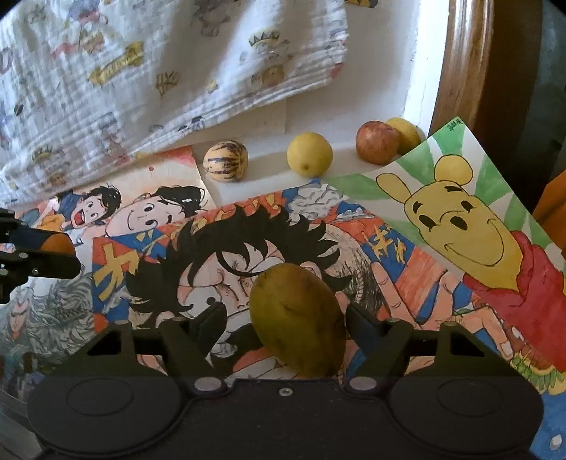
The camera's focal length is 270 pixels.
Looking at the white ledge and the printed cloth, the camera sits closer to the printed cloth.
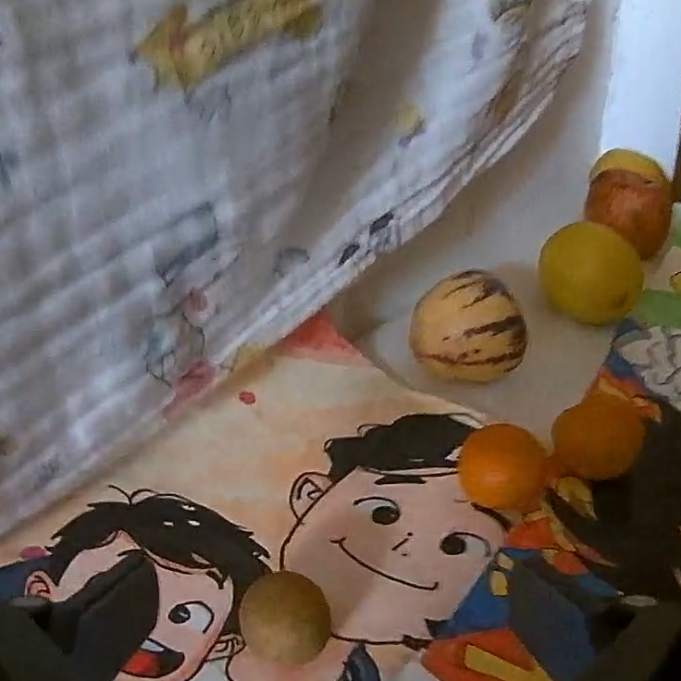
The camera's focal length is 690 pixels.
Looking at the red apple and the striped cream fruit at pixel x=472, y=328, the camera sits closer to the striped cream fruit.
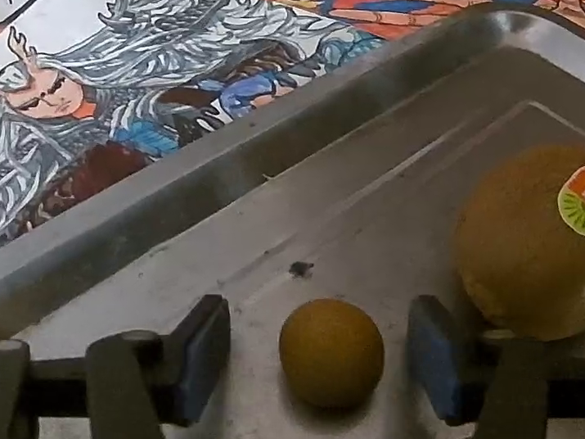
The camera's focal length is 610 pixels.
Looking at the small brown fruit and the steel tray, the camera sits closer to the small brown fruit.
